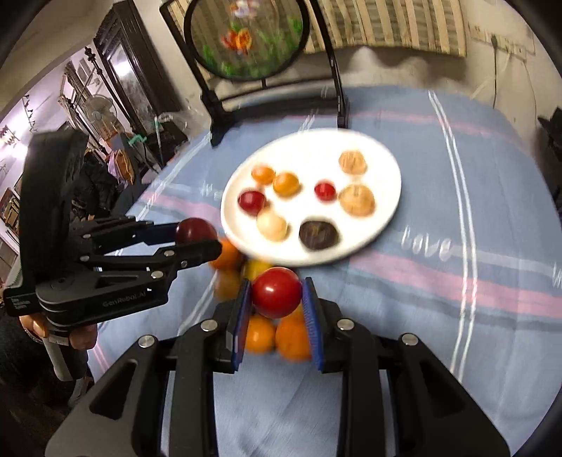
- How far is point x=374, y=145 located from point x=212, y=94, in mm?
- about 452 millimetres
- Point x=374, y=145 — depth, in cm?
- about 28.5 centimetres
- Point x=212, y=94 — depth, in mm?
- about 485 millimetres
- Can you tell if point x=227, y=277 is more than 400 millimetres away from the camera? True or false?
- false
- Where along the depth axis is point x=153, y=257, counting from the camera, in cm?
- about 11.7 centimetres
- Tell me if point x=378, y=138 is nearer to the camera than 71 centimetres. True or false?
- true
